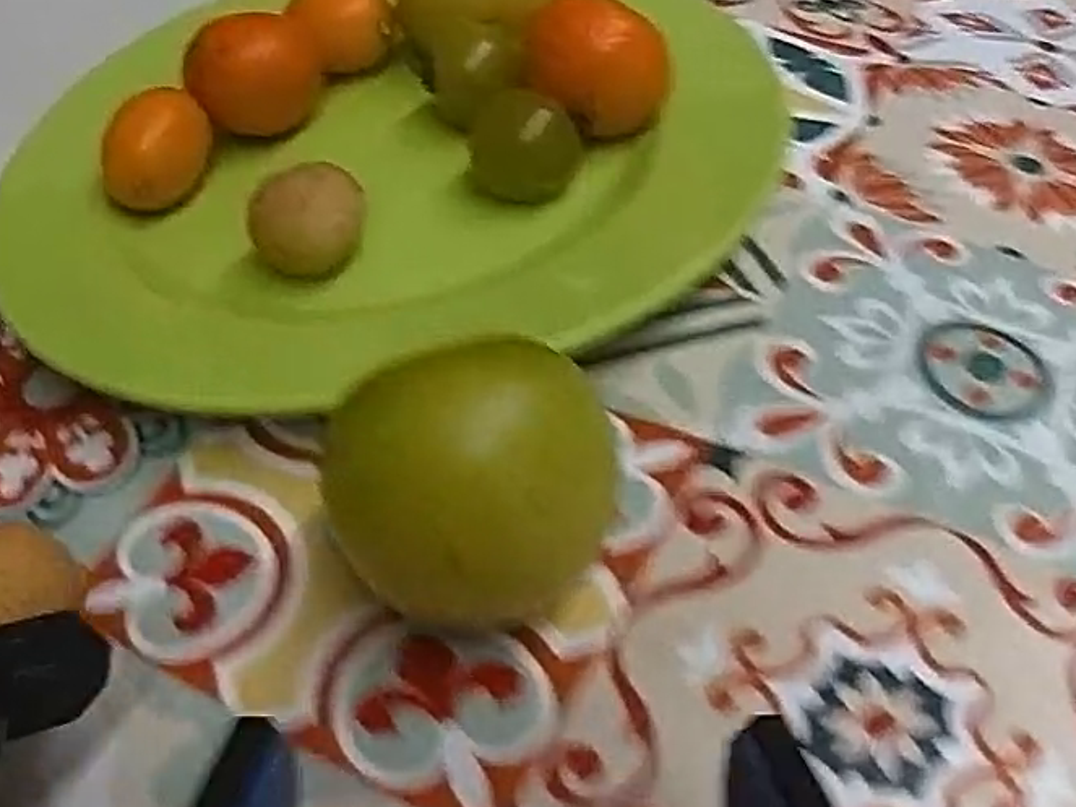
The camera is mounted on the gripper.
Stitching this image onto the left end of a panorama, would the green plate at (148, 307) sit nearer the stitch line than the far edge?
a. yes
b. no
-> b.
To tow the green plate at (148, 307) closer to the centre of the photo, which side of it should the rope be tied to, left or right?
a. left
b. right
-> b.
